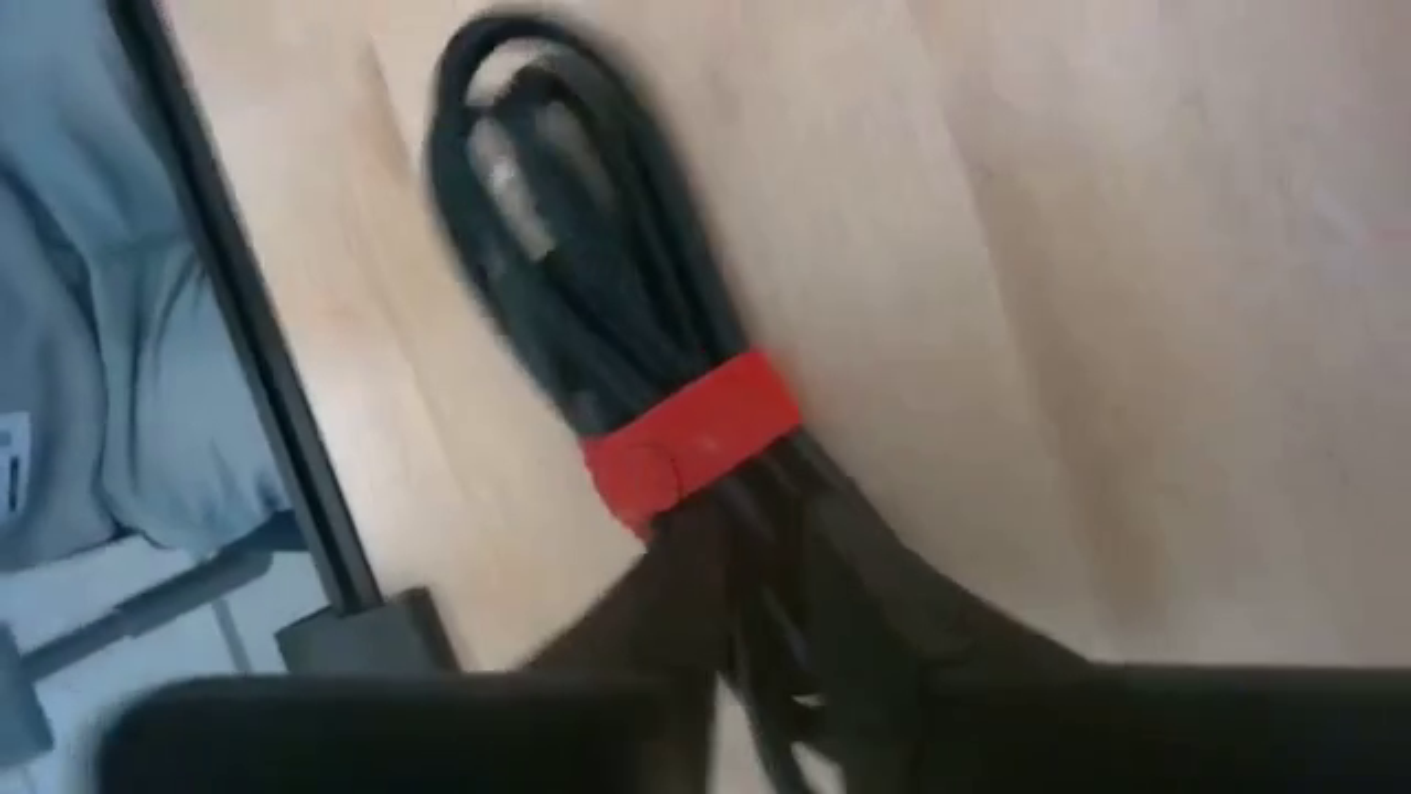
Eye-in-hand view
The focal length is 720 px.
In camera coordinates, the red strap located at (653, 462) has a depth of 9.9 centimetres.
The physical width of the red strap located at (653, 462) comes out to 1.3 centimetres.
